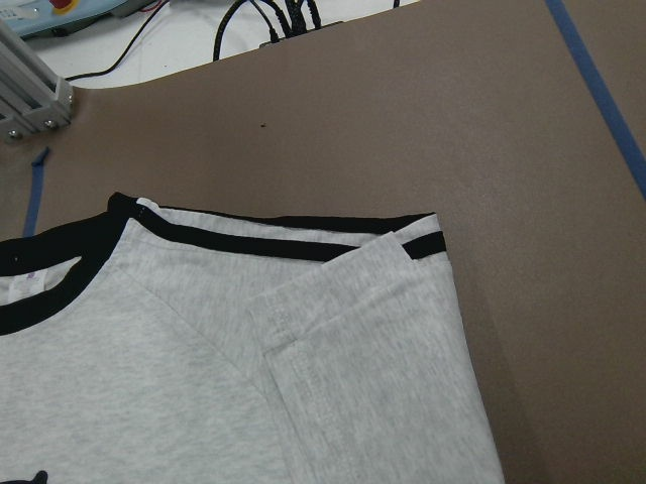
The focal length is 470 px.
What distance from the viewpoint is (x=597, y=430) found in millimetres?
214

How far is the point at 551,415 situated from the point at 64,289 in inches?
11.80

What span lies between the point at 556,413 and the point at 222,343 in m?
0.18

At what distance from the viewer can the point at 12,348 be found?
11.78 inches

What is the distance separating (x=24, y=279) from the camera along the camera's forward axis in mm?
322

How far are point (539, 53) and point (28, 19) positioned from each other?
0.62 metres

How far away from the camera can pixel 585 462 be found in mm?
210

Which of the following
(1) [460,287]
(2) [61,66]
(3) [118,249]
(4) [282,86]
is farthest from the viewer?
(2) [61,66]

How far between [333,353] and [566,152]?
0.592 ft

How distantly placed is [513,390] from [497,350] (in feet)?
0.07

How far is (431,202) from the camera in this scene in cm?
28.3

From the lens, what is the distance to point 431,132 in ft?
0.99

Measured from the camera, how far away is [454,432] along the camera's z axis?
221 mm

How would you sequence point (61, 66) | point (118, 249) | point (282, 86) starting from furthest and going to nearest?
point (61, 66) → point (282, 86) → point (118, 249)

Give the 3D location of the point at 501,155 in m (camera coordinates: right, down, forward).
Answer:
(0.108, -0.052, 0.285)

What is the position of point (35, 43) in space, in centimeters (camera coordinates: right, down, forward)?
(-38.7, -26.4, 62.4)

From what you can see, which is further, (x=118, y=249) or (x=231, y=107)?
(x=231, y=107)

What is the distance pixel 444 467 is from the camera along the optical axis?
220mm

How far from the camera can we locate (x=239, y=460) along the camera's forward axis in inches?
9.46

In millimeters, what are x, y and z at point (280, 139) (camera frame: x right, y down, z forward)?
(-31, -71, 328)

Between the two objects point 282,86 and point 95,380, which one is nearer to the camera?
point 95,380

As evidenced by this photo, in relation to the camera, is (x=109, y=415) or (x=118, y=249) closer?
(x=109, y=415)

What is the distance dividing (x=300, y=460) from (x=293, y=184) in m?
0.17
